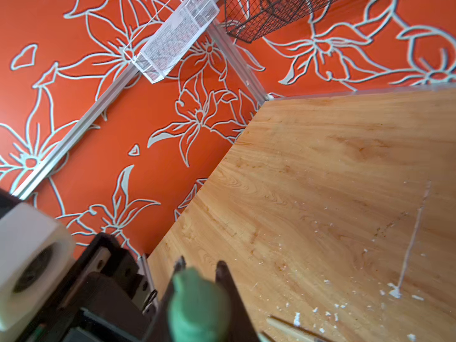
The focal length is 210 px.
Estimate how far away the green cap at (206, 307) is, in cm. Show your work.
Actual size: about 1.9 cm
Edge pixels: (169, 307), (230, 307)
Apparent size = 230 - 169 = 61 px
Distance = focal length * actual size / apparent size = 210 * 1.9 / 61 = 6.5 cm
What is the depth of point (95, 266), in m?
0.15
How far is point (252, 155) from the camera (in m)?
0.68
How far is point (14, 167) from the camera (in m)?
0.58
